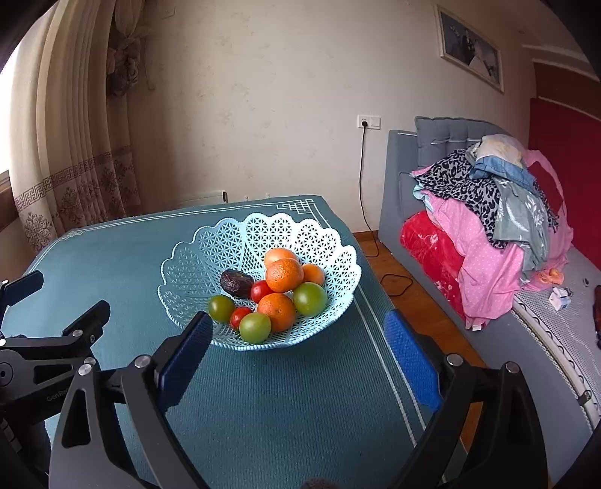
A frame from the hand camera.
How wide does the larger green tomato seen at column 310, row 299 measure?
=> approx. 3.4 centimeters
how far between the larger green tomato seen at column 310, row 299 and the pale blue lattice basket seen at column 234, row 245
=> approx. 15.2 centimeters
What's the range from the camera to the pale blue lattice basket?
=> approx. 32.0 centimeters
